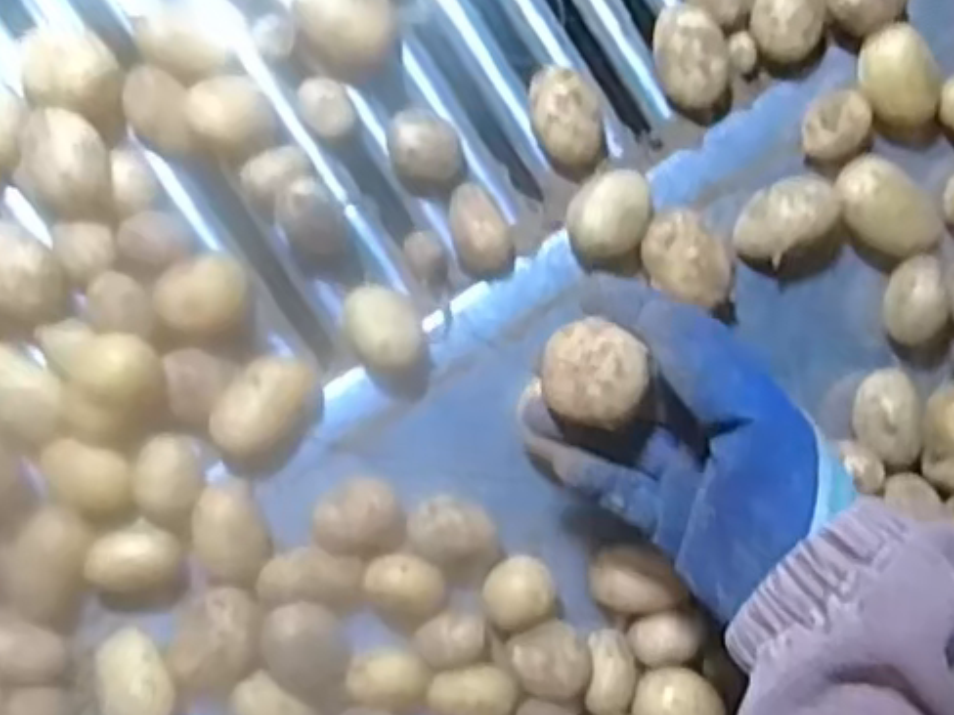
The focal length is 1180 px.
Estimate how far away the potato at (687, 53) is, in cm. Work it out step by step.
Opposite edges: (692, 6), (692, 116)
True size ≈ 5.2 cm
Size in pixels = 116 − 6 = 110 px
Depth = focal length × true size ÷ size in pixels = 1180 × 5.2 ÷ 110 = 55.8 cm
